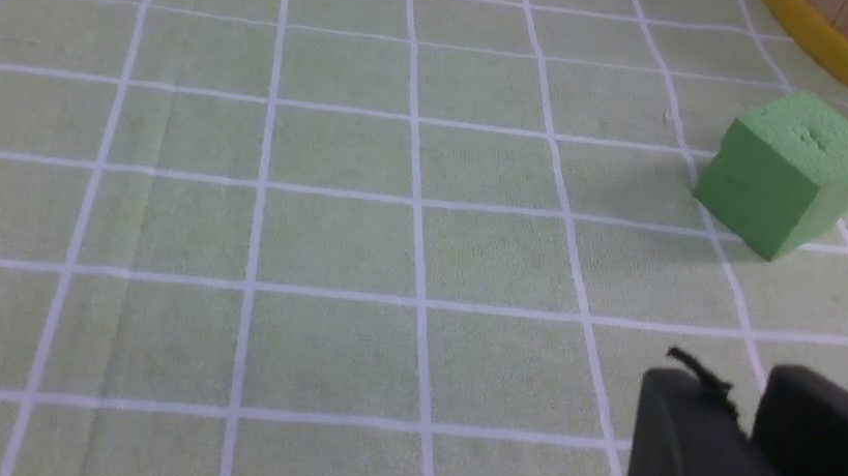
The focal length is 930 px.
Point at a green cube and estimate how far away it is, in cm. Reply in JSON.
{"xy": [793, 164], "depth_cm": 29.2}
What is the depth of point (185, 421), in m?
0.236
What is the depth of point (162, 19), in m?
0.347
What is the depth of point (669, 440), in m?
0.097
